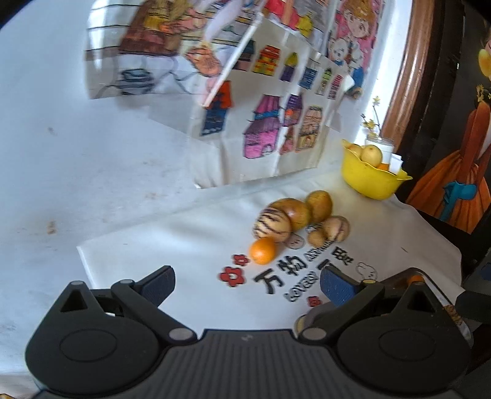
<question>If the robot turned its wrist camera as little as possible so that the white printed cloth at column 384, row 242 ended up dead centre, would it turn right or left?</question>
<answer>right</answer>
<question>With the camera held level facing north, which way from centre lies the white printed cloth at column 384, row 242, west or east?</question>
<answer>east</answer>
